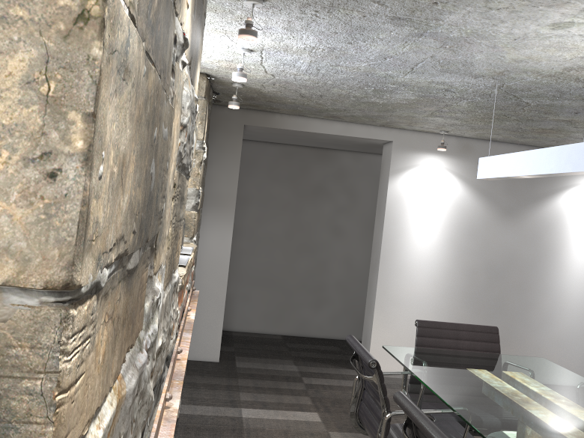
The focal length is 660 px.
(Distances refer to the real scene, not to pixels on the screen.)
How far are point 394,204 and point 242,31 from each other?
3.49 metres

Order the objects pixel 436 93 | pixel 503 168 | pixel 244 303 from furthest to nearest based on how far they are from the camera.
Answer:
pixel 244 303 → pixel 436 93 → pixel 503 168

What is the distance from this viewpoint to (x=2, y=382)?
571 mm

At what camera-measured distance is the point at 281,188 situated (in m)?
7.02

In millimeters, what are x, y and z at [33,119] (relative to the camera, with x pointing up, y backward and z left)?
(82, -556, 213)

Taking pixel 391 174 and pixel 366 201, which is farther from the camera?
pixel 366 201

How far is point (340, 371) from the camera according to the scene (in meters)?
5.72

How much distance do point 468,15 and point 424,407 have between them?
1.91m

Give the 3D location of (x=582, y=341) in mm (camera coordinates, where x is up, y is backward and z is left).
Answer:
(-1124, -6005, -2672)

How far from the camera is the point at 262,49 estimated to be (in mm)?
3382

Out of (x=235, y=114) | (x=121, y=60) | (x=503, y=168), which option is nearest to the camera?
(x=121, y=60)

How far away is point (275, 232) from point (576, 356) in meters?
3.18

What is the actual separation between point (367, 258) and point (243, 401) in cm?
292

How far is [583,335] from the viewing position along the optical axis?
6.00 m

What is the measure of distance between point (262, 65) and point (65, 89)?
10.9 ft

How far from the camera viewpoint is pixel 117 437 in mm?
975

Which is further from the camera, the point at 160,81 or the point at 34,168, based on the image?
the point at 160,81

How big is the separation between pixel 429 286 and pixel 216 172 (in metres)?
2.11

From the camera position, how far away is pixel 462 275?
231 inches

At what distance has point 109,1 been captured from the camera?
0.57 metres

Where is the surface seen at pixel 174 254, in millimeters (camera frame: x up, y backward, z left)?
(-115, -2146, 375)

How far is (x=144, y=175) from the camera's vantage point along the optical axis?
3.16 feet
